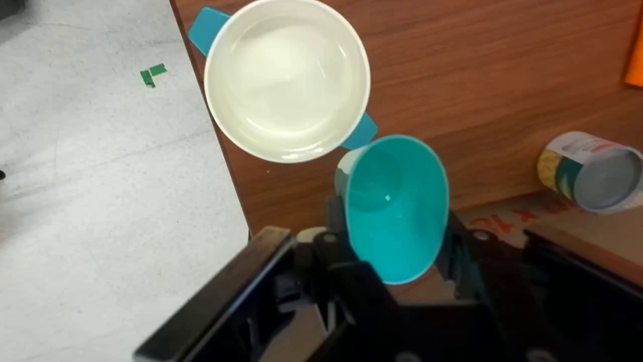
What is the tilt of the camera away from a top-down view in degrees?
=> 23°
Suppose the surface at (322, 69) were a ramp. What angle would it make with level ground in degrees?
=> 9°
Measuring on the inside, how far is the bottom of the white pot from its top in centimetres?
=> 5.8 cm
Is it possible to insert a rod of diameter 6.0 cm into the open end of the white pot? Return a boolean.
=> true
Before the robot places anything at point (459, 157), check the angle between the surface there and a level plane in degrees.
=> 0°
